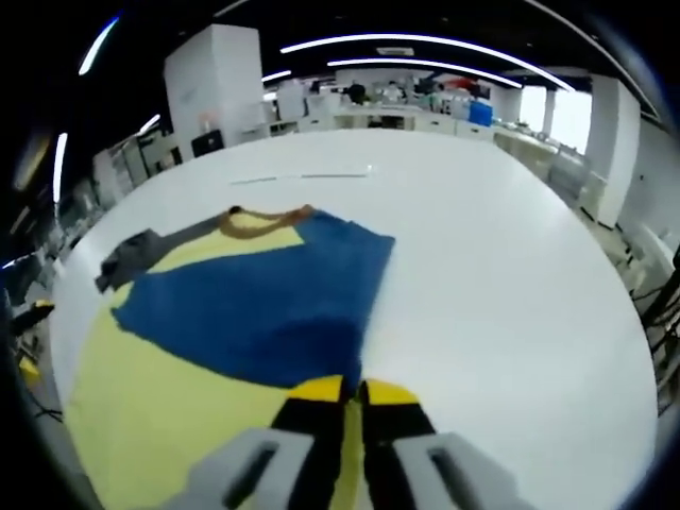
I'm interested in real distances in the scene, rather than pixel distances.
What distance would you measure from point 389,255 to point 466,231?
104 mm

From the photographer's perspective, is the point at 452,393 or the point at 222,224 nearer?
the point at 452,393

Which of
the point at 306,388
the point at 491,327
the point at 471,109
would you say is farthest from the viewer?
the point at 471,109

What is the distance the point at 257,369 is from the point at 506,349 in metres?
0.17

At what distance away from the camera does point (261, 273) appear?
18.4cm

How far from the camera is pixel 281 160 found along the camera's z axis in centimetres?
49.5

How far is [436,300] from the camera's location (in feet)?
0.53

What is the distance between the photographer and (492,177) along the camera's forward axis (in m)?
0.36

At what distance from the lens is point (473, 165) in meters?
0.41

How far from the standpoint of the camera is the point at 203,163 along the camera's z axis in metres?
0.76

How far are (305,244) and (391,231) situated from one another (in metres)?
0.09

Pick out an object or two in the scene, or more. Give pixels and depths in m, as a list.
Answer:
- garment (191, 356): 0.129 m

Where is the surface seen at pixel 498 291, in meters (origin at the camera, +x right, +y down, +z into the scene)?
(0.125, 0.014, 0.159)

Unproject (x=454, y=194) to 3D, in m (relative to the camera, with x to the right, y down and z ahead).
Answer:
(0.154, -0.118, 0.291)

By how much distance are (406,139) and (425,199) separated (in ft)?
1.51

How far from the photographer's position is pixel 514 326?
0.13m

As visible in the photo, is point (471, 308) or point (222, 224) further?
point (222, 224)

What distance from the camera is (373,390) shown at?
9.2cm
